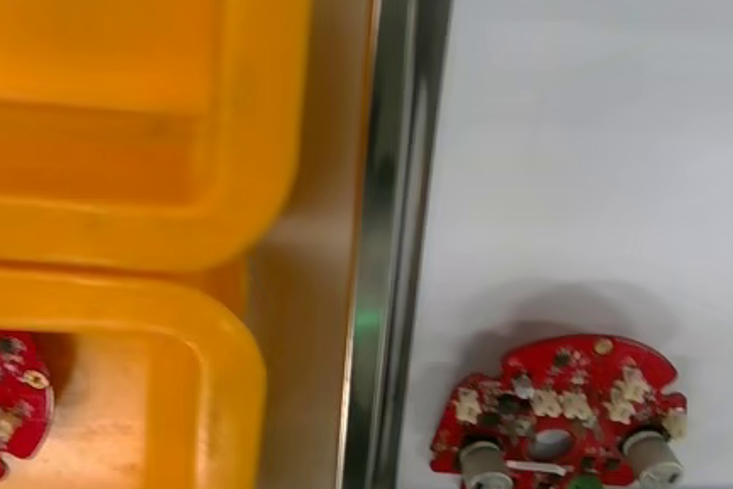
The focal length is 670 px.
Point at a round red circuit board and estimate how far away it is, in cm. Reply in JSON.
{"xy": [547, 416], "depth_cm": 23.9}
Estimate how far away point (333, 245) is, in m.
0.22
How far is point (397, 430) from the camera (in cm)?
25.0
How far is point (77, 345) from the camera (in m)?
0.23
